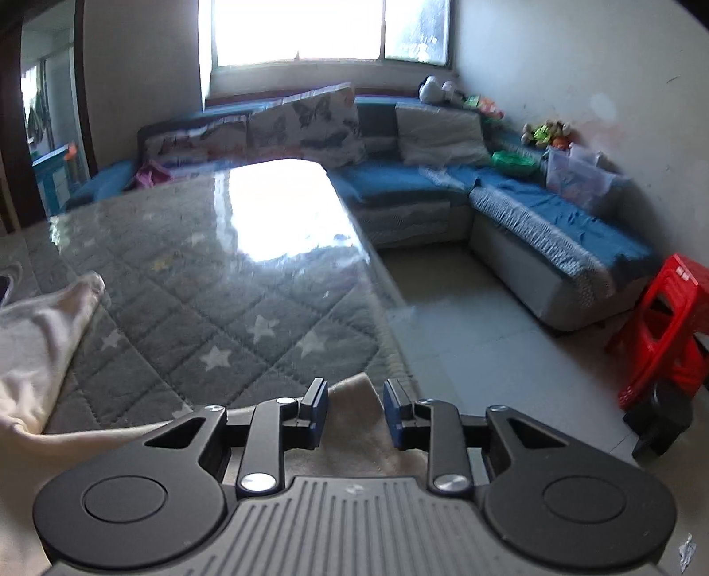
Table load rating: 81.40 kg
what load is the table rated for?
81.40 kg
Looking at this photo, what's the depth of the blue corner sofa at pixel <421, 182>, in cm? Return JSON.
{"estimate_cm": 148}
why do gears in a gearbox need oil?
Oil reduces friction and wear between the gear teeth and helps carry away heat.
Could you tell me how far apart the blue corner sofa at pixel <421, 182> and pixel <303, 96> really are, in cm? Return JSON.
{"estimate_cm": 83}
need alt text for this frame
A gripper over a cloth on a star-patterned tabletop, with a living room in the background.
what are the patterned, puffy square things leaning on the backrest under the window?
Cushions
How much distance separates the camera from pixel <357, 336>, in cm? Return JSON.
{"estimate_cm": 22}
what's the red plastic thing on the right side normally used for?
It's a stool, normally used for sitting on.
